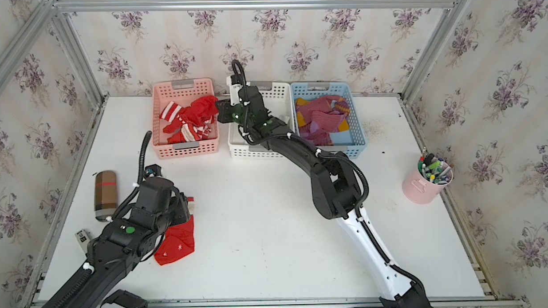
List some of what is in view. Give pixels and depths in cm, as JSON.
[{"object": "pink pen cup", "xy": [422, 184], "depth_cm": 88.0}]
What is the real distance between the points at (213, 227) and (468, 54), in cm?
90.1
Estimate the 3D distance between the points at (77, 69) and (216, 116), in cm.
53.5
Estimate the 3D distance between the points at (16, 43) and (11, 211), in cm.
41.5
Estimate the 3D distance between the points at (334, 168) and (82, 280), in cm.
52.8
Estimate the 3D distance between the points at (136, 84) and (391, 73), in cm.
94.3
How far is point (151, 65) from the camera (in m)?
1.15
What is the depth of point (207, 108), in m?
1.05
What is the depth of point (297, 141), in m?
0.77
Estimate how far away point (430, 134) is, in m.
1.14
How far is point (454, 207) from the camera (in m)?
0.99
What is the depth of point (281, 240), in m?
0.89
